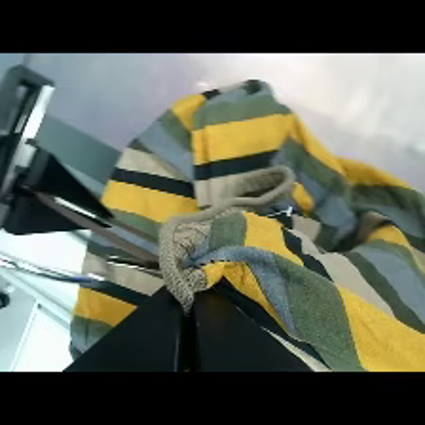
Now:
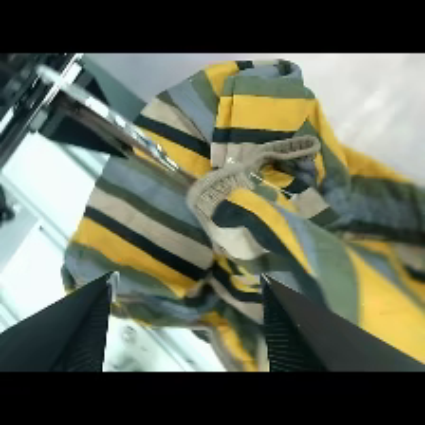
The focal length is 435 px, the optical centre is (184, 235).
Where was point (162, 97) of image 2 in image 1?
[134, 146]
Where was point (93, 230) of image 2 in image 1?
[94, 298]
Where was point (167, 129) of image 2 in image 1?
[149, 178]
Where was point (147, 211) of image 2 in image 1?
[144, 266]
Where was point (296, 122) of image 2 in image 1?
[277, 141]
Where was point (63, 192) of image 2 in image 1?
[56, 264]
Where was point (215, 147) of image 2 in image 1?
[199, 185]
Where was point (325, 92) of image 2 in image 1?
[301, 101]
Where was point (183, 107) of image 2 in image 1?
[156, 151]
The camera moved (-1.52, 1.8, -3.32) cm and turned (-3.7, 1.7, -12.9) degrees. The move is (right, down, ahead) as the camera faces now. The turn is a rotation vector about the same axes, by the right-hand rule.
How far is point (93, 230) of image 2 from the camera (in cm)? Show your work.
Match in image 1: (94, 298)
Lens distortion: small
Corrected for the turn = (94, 298) rotated by (3.7, -1.7, 12.9) degrees = (72, 247)
Disparity in x = 72 - 93 = -21 px
Pixels from centre = 72 - 184 = -112 px
Depth = (focal length * move right - pixels from centre * move ahead) / disparity = (435 * (-1.52) - (-112) * (-3.32)) / (-21) = (-661.2 - 371.84) / (-21) = -1033.04 / (-21) = 49.2 cm
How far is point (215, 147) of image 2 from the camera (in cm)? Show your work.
Match in image 1: (199, 185)
Lens distortion: small
Corrected for the turn = (199, 185) rotated by (3.7, -1.7, 12.9) degrees = (200, 160)
Disparity in x = 200 - 215 = -15 px
Pixels from centre = 200 - 184 = 16 px
Depth = (focal length * move right - pixels from centre * move ahead) / disparity = (435 * (-1.52) - 16 * (-3.32)) / (-15) = (-661.2 - (-53.12)) / (-15) = -608.08 / (-15) = 40.5 cm
